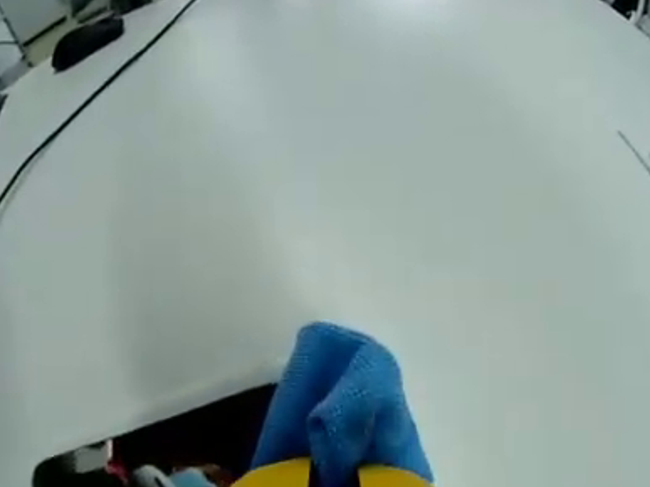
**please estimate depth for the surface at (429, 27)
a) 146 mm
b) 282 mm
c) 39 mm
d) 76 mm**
b) 282 mm

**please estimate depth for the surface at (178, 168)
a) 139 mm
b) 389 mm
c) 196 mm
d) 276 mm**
c) 196 mm

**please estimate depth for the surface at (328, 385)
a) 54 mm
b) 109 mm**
b) 109 mm

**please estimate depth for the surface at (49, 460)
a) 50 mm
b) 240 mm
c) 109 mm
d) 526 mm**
c) 109 mm

